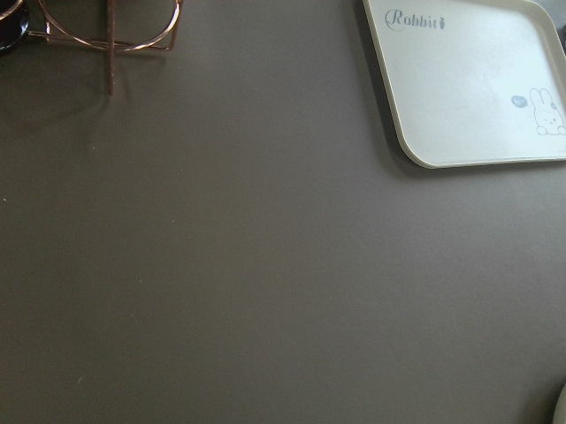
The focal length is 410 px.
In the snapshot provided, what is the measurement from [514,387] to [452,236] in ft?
0.493

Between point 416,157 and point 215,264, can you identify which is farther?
point 416,157

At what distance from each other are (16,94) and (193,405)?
0.243 meters

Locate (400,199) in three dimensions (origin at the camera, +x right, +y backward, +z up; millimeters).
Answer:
(109, -386, 14)

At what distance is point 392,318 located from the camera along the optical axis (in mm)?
350

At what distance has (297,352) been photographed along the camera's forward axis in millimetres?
310

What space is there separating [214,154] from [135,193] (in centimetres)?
6.8

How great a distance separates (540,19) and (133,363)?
647mm

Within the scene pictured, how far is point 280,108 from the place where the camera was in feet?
1.181

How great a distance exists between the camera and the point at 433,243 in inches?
15.27

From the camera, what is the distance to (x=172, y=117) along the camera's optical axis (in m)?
0.320

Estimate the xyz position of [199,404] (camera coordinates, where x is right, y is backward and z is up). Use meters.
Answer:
(-0.056, -0.276, -0.127)

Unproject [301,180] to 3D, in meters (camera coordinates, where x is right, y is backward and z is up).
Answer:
(0.015, -0.350, 0.029)

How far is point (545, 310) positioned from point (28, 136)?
488 mm

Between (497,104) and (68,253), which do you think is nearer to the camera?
(68,253)

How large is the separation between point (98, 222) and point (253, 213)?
112 mm

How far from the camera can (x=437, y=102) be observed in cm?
43.6

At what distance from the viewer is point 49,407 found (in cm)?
24.4

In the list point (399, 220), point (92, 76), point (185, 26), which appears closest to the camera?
point (92, 76)

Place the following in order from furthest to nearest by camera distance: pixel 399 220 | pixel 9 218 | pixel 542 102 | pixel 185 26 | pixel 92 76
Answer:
pixel 542 102
pixel 399 220
pixel 185 26
pixel 92 76
pixel 9 218

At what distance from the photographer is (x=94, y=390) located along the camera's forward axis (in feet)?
0.835

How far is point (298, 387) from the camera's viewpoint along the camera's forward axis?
0.997ft

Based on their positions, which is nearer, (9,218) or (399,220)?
(9,218)
